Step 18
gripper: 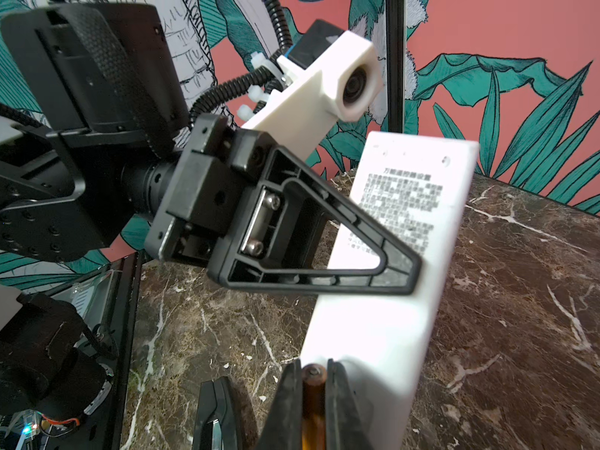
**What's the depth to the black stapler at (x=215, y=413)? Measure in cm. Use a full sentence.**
The black stapler at (x=215, y=413) has a depth from the camera of 26.5 cm.

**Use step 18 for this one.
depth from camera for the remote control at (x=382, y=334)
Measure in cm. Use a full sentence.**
From the look of it, the remote control at (x=382, y=334) is 9.8 cm from the camera.

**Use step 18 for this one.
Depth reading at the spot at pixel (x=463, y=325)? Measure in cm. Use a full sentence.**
The distance from the camera to the spot at pixel (x=463, y=325) is 29.6 cm.

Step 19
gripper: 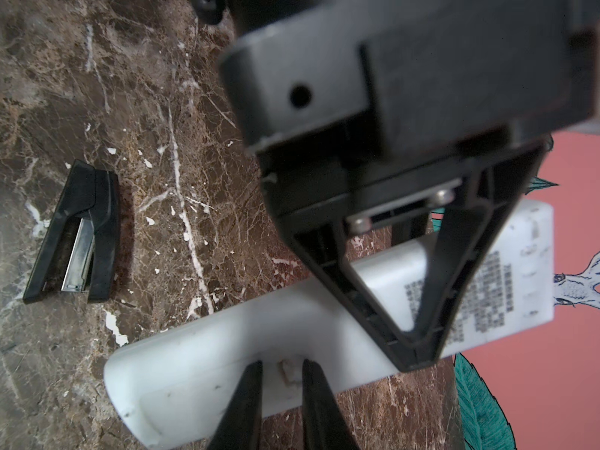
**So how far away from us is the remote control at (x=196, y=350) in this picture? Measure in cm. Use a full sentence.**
The remote control at (x=196, y=350) appears at a camera distance of 9.3 cm.

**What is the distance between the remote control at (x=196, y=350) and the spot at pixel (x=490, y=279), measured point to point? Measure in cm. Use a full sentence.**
The remote control at (x=196, y=350) and the spot at pixel (x=490, y=279) sit about 11.3 cm from each other.

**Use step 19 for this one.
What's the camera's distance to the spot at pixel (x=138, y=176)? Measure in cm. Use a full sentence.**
The depth at the spot at pixel (x=138, y=176) is 23.6 cm.

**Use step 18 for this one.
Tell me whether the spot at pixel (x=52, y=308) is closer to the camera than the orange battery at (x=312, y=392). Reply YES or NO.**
NO

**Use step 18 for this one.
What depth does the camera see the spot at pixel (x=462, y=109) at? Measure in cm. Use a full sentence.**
The depth at the spot at pixel (x=462, y=109) is 54.7 cm.

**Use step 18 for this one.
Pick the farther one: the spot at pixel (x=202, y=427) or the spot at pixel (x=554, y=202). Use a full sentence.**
Looking at the spot at pixel (x=202, y=427) and the spot at pixel (x=554, y=202), the one further back is the spot at pixel (x=554, y=202).

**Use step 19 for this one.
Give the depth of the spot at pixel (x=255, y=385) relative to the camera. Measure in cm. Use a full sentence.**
The depth at the spot at pixel (x=255, y=385) is 7.6 cm.

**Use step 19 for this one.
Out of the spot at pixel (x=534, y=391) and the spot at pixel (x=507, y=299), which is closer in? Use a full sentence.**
The spot at pixel (x=534, y=391) and the spot at pixel (x=507, y=299) differ in depth, and the closer of them is the spot at pixel (x=507, y=299).

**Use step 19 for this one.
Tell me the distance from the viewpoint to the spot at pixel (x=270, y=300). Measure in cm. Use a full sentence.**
The camera sees the spot at pixel (x=270, y=300) at a depth of 9.8 cm.

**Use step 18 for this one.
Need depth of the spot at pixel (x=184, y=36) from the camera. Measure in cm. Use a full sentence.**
Seen from the camera, the spot at pixel (x=184, y=36) lies at a depth of 46.9 cm.

